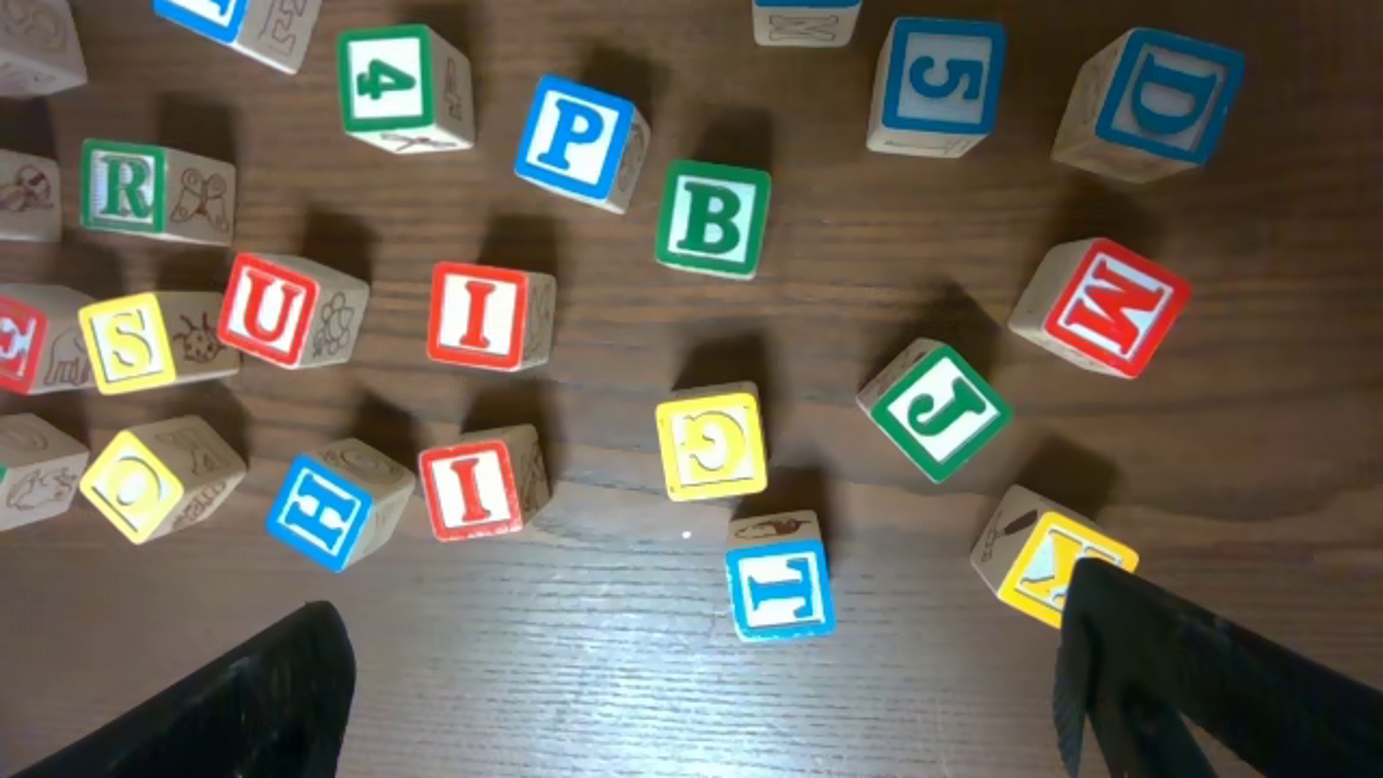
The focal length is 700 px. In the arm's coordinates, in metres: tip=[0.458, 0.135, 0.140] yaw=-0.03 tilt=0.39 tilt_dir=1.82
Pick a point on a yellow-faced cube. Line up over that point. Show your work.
Yellow-faced cube: at (707, 418)
Where the gripper would land: (730, 481)
Offset right in the picture ≈ -0.007 m
Offset up in the picture ≈ 0.019 m
Picture right, in the arm's axes = (cos(yaw), sin(yaw)) = (cos(-0.03), sin(-0.03)) = (1.000, -0.030)
Picture up, in the arm's axes = (-sin(yaw), cos(yaw)) = (0.030, 1.000)
Move = offset right × picture right + offset up × picture up = -0.007 × (1.000, -0.030) + 0.019 × (0.030, 1.000) = (-0.006, 0.019) m
Goal = tip + move = (0.458, 0.135) + (-0.006, 0.019) = (0.452, 0.154) m
Distance to move = √((-0.006)² + 0.019²) = 0.01992 m
Lined up already (within 0.02 m)? 0.01992 < 0.02, so yes
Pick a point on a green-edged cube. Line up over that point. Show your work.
Green-edged cube: at (714, 219)
Where the gripper would land: (730, 481)
Offset right in the picture ≈ -0.005 m
Offset up in the picture ≈ 0.076 m
Picture right, in the arm's axes = (cos(yaw), sin(yaw)) = (cos(-0.03), sin(-0.03)) = (1.000, -0.030)
Picture up, in the arm's axes = (-sin(yaw), cos(yaw)) = (0.030, 1.000)
Move = offset right × picture right + offset up × picture up = -0.005 × (1.000, -0.030) + 0.076 × (0.030, 1.000) = (-0.003, 0.076) m
Goal = tip + move = (0.458, 0.135) + (-0.003, 0.076) = (0.455, 0.211) m
Distance to move = √((-0.003)² + 0.076²) = 0.076 m
Lined up already (within 0.02 m)? 0.076 ≥ 0.02, so no
